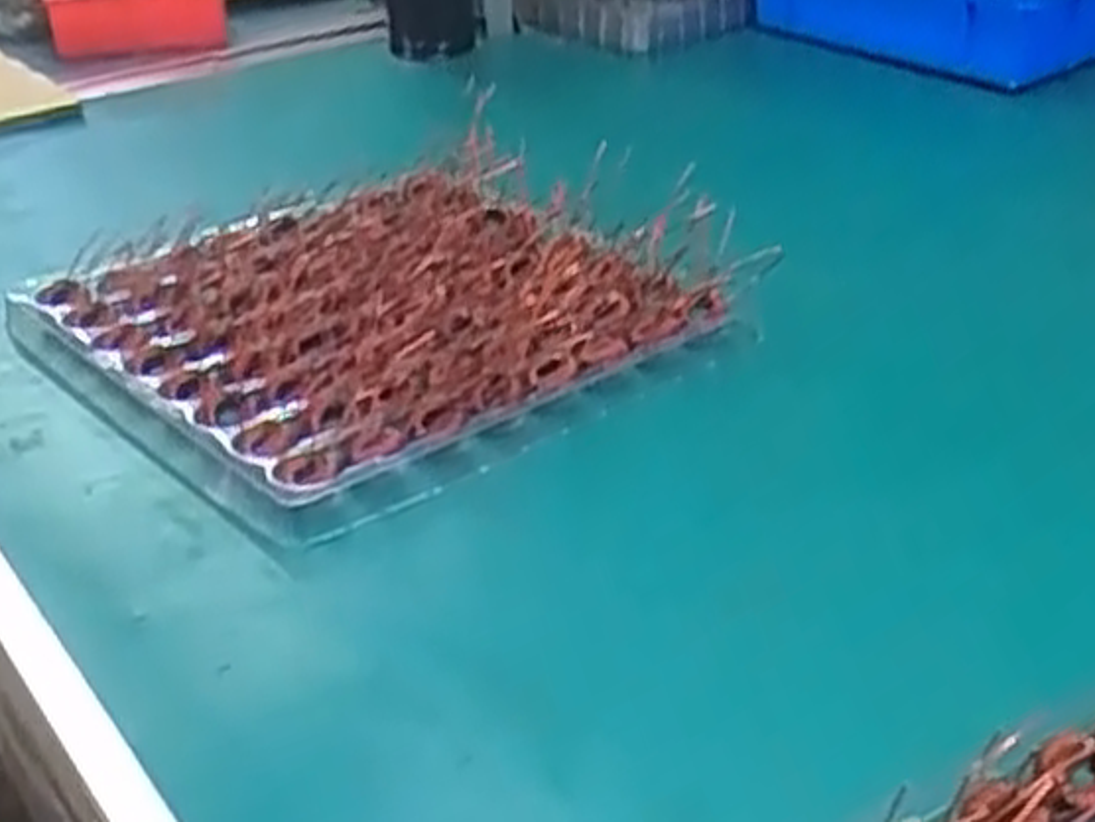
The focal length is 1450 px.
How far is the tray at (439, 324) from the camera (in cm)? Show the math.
Endpoints: (6, 329), (777, 248)
Physical size ≈ 40.4 cm
Size in the image = sqrt((777 - 6)^2 + (329 - 248)^2) = 775 px
Depth = focal length * physical size / size in the image = 1450 * 40.4 / 775 = 75.6 cm
